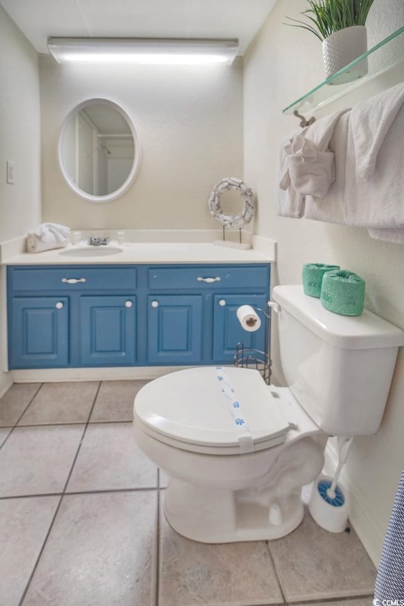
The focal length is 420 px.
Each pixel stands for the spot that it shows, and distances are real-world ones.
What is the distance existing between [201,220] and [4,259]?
4.39 ft

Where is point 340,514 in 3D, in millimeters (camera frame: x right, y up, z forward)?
(436, -666, 1306)

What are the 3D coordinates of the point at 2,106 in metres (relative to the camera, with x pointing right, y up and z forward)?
(-1.04, 1.02, 2.17)

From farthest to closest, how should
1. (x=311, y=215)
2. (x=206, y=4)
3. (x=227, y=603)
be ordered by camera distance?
(x=206, y=4) > (x=311, y=215) > (x=227, y=603)

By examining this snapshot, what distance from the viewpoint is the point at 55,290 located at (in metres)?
2.29

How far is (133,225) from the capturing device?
9.59 feet

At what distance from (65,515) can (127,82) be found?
2.60 meters

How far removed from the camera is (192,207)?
2945 millimetres

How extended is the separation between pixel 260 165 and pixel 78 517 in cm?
207

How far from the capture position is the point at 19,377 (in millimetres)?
2395

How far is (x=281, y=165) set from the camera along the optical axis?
1604 millimetres

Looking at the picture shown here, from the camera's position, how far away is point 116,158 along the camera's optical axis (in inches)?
112

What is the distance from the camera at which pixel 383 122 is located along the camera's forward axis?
0.89 m

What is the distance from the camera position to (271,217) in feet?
7.73

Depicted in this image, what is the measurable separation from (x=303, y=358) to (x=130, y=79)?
2.39m

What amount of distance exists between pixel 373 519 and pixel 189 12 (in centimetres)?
250

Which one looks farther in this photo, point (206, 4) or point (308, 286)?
point (206, 4)

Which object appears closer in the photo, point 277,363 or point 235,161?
point 277,363

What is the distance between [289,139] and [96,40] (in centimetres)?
175

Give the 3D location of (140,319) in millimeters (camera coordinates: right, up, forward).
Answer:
(-350, -92, 2361)

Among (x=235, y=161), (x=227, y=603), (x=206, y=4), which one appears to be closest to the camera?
(x=227, y=603)

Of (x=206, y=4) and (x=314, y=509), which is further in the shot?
(x=206, y=4)

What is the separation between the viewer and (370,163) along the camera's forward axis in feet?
3.01
